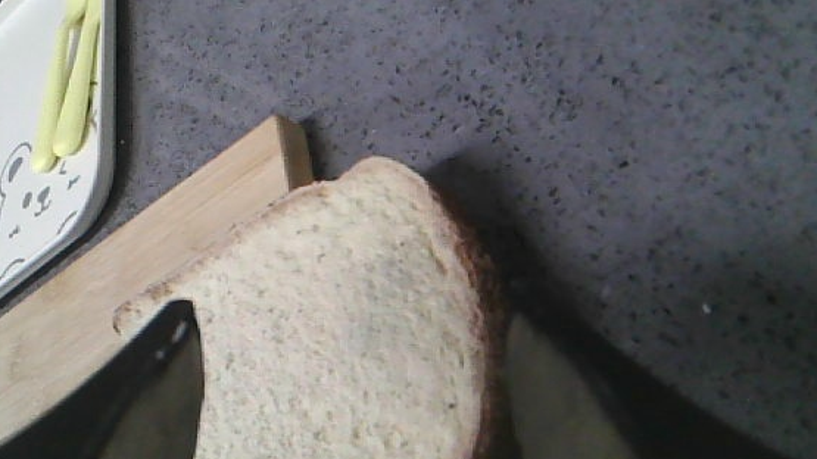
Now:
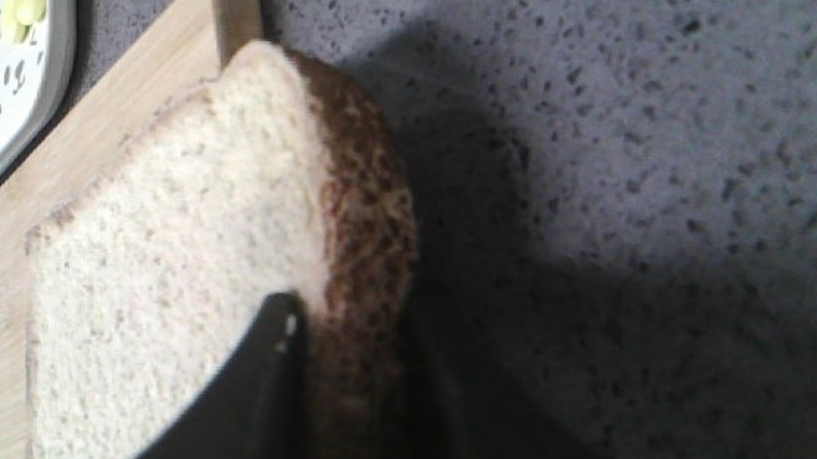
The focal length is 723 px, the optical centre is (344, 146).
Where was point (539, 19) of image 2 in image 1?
[528, 159]
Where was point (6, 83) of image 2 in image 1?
[26, 206]
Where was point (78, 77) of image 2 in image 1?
[114, 201]
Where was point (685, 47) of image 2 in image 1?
[621, 176]
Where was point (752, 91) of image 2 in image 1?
[661, 200]
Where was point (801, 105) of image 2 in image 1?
[687, 206]
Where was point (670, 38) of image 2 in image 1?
[612, 171]
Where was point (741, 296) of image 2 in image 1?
[663, 315]
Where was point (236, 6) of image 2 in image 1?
[295, 144]
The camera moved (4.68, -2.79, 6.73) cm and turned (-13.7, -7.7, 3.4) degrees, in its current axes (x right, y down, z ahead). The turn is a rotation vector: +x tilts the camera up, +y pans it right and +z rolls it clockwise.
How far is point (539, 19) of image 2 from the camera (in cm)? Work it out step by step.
Same point in image 1: (528, 159)
Lens distortion: small
Without the rotation = (528, 159) rotated by (13.7, 7.7, -3.4) degrees = (638, -35)
Disparity in x = 638 - 539 = 99 px
Pixels from centre = 638 - 344 = 294 px
Depth = (focal length · move right - pixels from centre · move ahead) / disparity = (723 · 4.68 - 294 · 6.73) / 99 = (3383.64 - 1978.62) / 99 = 1405.02 / 99 = 14.2 cm
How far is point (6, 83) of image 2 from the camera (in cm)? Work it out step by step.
Same point in image 1: (26, 206)
Lens distortion: small
Without the rotation = (26, 206) rotated by (13.7, 7.7, -3.4) degrees = (134, 48)
Disparity in x = 134 - 6 = 128 px
Pixels from centre = 134 - 344 = -210 px
Depth = (focal length · move right - pixels from centre · move ahead) / disparity = (723 · 4.68 - (-210) · 6.73) / 128 = (3383.64 - (-1413.3)) / 128 = 4796.94 / 128 = 37.5 cm
